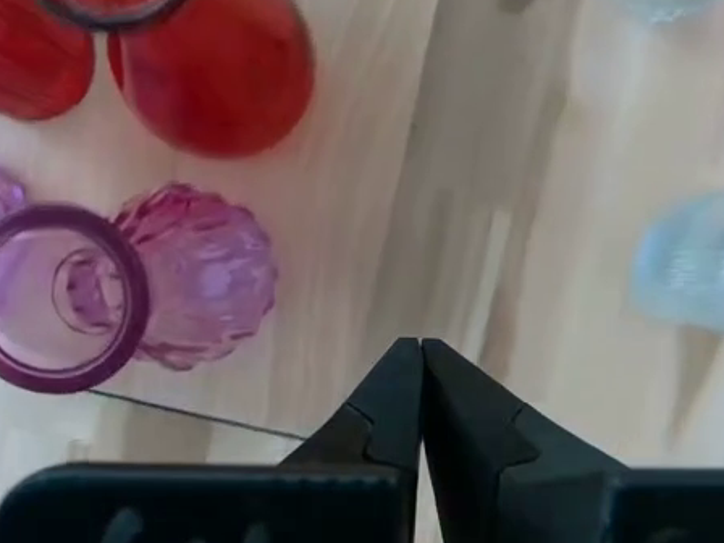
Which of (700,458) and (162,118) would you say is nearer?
(162,118)

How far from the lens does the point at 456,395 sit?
7.7 centimetres

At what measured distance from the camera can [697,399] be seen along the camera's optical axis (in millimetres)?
258

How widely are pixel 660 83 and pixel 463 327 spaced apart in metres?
0.15

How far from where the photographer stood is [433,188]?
0.26 metres

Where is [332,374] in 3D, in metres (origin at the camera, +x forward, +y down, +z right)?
(0.216, 0.042, -0.012)

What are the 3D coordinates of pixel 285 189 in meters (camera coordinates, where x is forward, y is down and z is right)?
(0.212, -0.033, -0.031)

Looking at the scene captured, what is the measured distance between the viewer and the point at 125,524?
0.04 metres

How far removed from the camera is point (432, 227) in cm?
25.6

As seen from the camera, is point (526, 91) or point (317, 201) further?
point (526, 91)

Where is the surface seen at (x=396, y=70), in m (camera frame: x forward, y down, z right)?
(0.209, -0.081, 0.014)

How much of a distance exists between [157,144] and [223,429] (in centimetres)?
14.0

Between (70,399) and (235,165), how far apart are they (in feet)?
0.50

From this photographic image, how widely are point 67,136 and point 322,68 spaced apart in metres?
0.11

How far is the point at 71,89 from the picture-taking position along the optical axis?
20.2cm

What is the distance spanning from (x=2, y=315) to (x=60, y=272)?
13 millimetres

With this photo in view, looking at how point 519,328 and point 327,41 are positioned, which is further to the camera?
point 519,328

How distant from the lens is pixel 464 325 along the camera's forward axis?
0.849 feet

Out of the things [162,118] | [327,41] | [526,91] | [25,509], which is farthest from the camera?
[526,91]

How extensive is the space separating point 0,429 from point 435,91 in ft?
0.90

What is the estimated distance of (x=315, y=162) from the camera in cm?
21.2

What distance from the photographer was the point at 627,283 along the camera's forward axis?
0.26 meters

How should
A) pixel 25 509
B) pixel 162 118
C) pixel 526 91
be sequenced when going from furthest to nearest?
pixel 526 91 > pixel 162 118 > pixel 25 509
